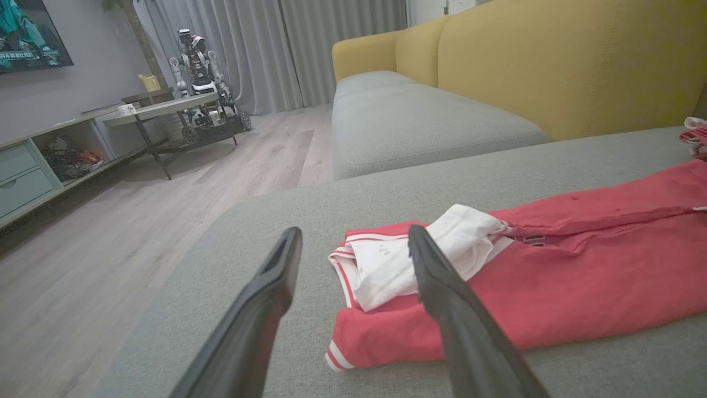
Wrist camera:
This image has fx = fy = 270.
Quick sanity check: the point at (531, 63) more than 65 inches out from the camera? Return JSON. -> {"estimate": false}
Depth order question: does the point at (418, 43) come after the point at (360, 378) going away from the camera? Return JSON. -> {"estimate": true}
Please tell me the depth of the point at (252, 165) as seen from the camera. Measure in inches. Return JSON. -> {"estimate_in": 71.7}
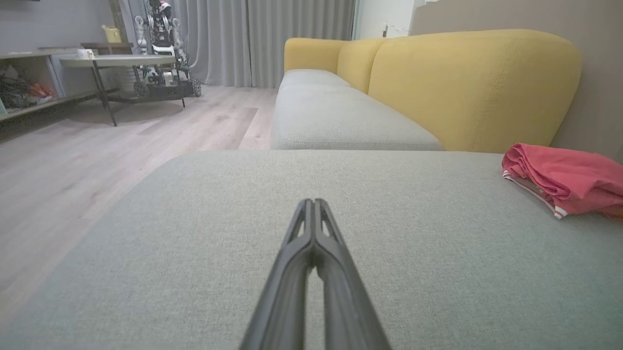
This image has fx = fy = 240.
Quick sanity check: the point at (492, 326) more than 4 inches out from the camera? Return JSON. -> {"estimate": true}
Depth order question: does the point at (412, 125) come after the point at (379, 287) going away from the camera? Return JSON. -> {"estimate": true}
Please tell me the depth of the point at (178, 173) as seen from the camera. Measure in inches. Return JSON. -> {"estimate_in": 17.2}
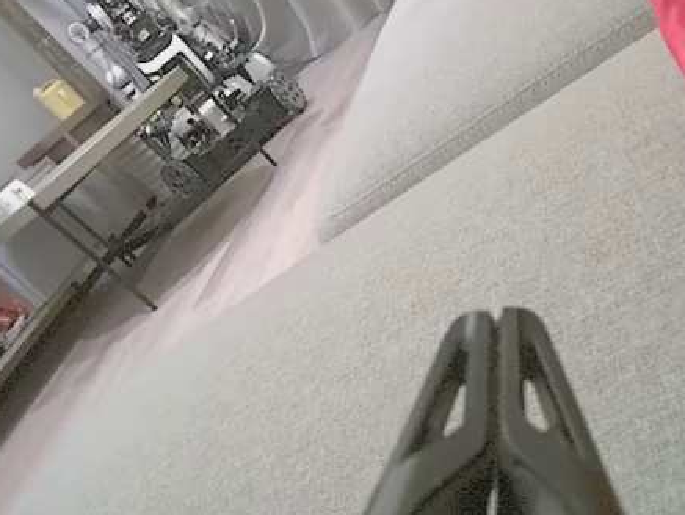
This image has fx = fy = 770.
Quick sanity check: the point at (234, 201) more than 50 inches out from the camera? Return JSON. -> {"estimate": true}
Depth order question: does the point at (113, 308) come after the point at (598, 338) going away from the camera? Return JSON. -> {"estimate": true}
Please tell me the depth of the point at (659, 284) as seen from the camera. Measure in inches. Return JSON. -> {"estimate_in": 10.3}
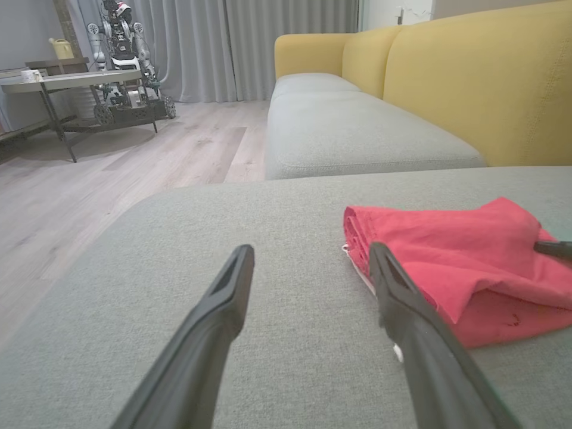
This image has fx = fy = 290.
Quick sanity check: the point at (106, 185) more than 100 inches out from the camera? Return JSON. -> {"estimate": false}
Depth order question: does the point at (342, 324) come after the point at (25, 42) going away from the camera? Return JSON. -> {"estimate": false}
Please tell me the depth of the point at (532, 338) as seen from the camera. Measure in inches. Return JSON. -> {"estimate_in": 8.5}
